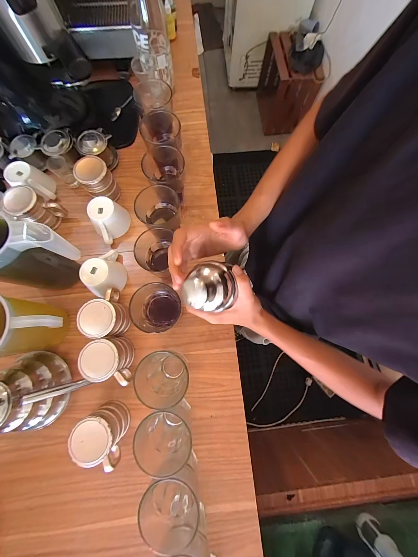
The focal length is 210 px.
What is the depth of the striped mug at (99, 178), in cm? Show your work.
Opposite edges: (86, 156), (116, 201)
Actual size: about 13.1 cm
Size in pixels = sqrt((116 - 86)^2 + (201 - 156)^2) = 54 px
Distance = focal length * actual size / size in pixels = 210 * 13.1 / 54 = 50.9 cm
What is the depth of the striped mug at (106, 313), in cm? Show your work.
Opposite edges: (78, 330), (125, 308)
Actual size: about 11.0 cm
Size in pixels = sqrt((125 - 78)^2 + (330 - 308)^2) = 52 px
Distance = focal length * actual size / size in pixels = 210 * 11.0 / 52 = 44.4 cm
